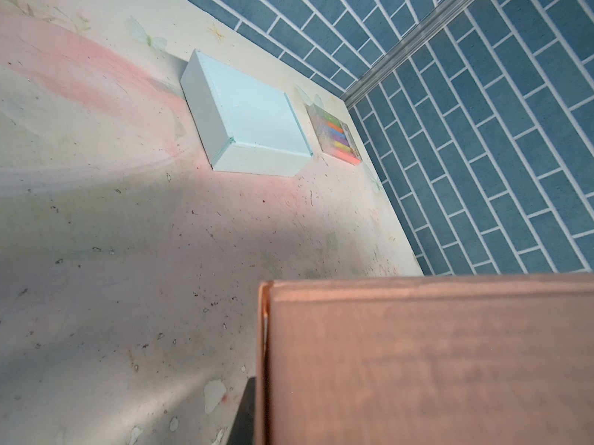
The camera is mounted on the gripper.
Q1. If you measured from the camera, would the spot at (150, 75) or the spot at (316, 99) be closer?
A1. spot at (150, 75)

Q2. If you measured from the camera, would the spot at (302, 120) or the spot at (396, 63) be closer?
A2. spot at (302, 120)

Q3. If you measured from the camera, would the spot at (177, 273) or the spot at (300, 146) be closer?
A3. spot at (177, 273)

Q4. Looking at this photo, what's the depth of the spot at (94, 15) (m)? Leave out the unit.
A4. 0.236

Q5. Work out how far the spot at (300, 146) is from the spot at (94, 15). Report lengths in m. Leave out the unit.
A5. 0.250

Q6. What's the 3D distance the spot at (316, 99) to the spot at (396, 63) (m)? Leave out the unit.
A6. 0.298

